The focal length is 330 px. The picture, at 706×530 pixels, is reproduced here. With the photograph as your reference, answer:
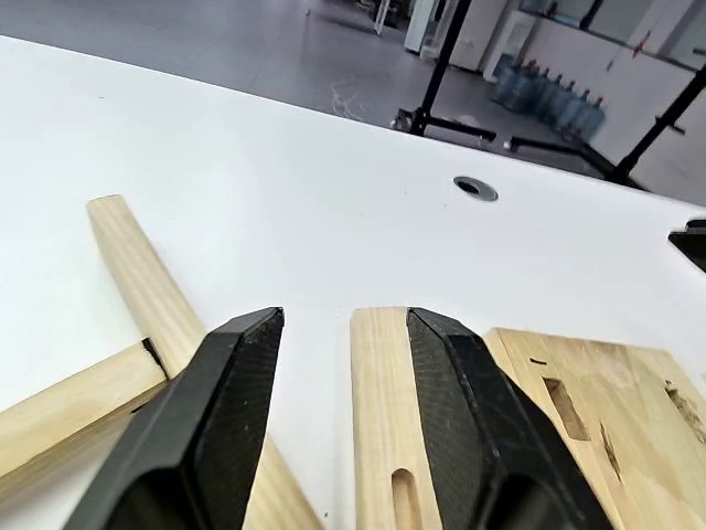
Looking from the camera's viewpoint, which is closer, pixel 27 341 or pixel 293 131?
pixel 27 341

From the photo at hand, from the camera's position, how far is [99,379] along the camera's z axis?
0.462 feet

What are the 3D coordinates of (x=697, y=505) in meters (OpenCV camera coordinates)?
(0.161, 0.101, 0.151)

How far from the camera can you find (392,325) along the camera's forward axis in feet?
0.64

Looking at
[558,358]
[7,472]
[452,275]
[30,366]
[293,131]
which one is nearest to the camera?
[7,472]

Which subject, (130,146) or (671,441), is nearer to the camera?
(671,441)

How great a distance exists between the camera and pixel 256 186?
0.30 metres

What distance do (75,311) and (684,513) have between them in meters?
0.31

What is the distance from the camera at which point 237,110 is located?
1.290 ft

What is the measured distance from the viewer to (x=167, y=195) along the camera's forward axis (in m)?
0.26

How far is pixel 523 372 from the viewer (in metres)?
0.19

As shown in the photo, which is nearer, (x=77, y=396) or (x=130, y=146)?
(x=77, y=396)

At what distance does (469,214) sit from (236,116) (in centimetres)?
28.4

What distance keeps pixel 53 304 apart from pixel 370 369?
0.17 meters

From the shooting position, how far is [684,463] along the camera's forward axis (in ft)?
0.55

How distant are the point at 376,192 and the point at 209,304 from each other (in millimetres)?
210

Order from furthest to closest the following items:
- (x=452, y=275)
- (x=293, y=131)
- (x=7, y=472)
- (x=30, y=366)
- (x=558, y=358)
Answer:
(x=293, y=131) → (x=452, y=275) → (x=558, y=358) → (x=30, y=366) → (x=7, y=472)

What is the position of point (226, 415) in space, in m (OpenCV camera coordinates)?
(-0.024, 0.024, 0.063)

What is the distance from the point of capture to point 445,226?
0.33 meters

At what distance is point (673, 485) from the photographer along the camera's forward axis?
15.6 centimetres

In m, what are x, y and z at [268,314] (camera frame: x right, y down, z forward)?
(-0.023, 0.007, 0.092)

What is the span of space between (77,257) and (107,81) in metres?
0.29

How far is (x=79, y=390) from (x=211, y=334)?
0.10 metres
